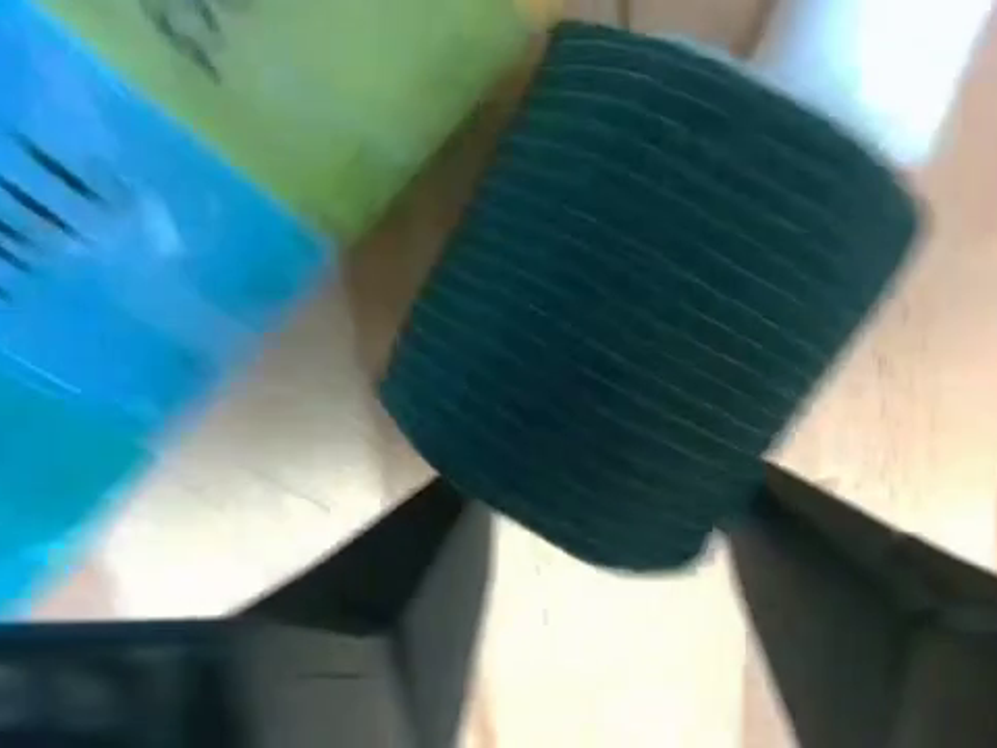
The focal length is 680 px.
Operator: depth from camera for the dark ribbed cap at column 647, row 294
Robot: 7.5 cm
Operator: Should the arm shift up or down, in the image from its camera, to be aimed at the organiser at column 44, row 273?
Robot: up
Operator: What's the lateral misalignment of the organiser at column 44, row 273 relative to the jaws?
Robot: left: 6.3 cm
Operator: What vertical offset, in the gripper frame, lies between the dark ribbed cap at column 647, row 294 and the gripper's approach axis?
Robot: up: 3.7 cm
